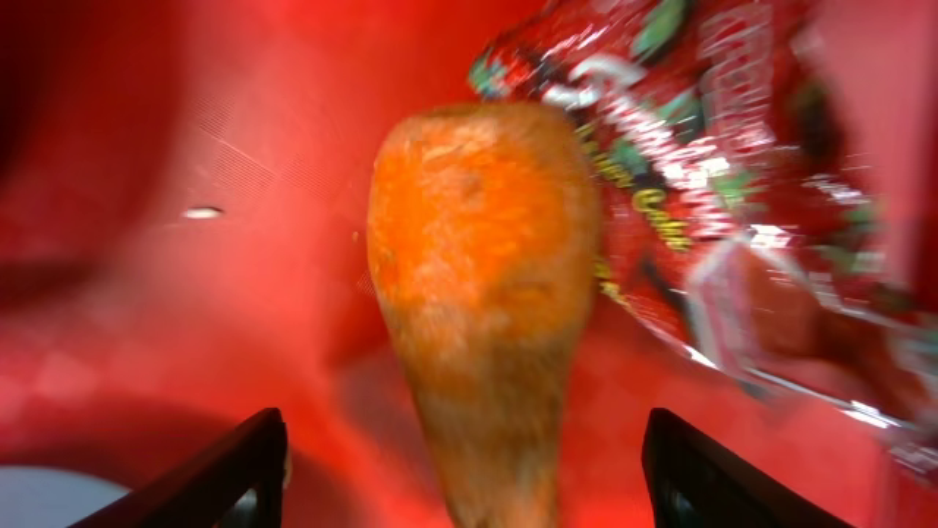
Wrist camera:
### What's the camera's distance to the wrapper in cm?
9.6 centimetres

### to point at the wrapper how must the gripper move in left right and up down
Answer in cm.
Right 5.6 centimetres, then up 3.0 centimetres

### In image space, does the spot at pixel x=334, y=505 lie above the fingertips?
No

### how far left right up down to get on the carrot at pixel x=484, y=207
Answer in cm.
Right 0.3 centimetres, then up 5.1 centimetres

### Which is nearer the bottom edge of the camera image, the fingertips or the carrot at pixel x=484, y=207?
The fingertips

